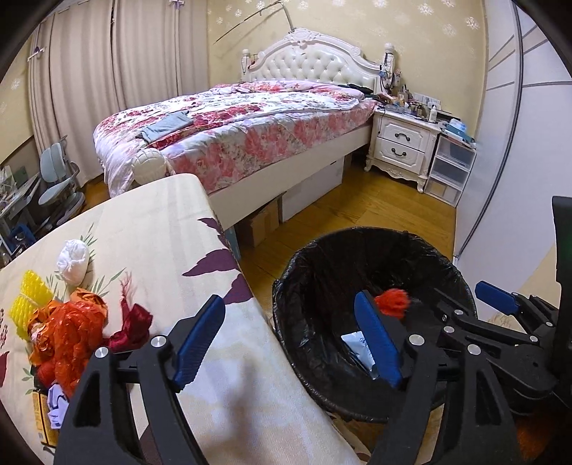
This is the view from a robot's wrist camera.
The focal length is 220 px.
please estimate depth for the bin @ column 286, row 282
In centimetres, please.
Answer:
Measured from the camera, the bin @ column 286, row 282 is 25.2cm away.
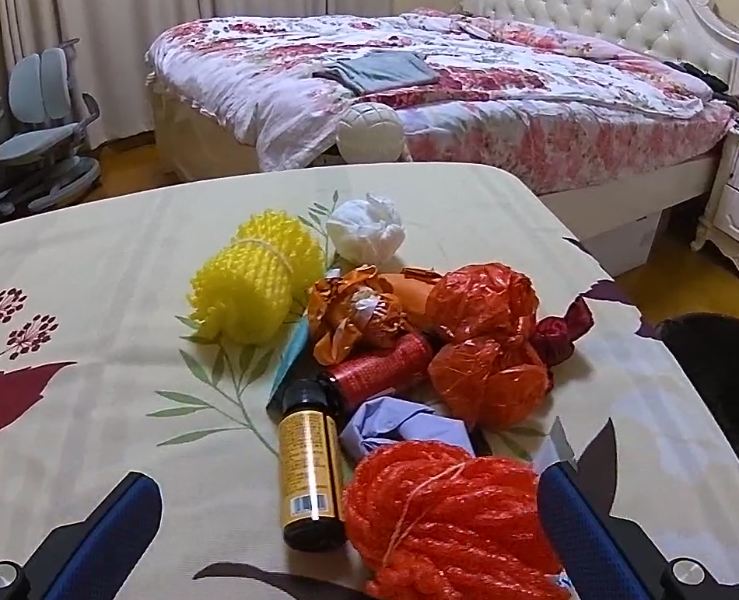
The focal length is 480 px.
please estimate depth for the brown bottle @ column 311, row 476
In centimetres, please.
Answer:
Measured from the camera, the brown bottle @ column 311, row 476 is 16.0cm away.
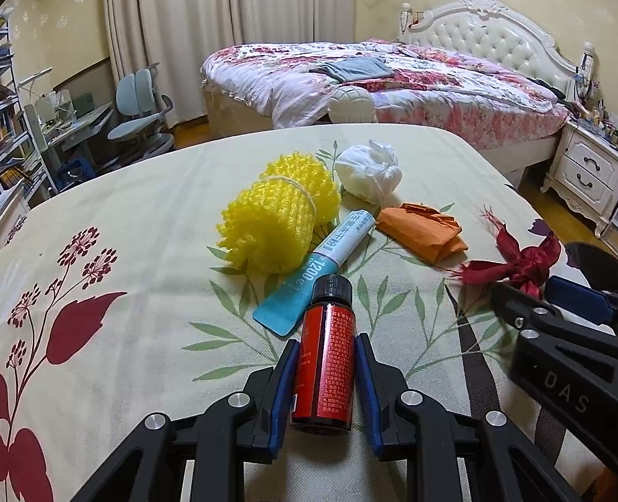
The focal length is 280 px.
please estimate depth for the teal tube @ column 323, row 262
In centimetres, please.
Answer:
Measured from the camera, the teal tube @ column 323, row 262 is 15.3cm away.
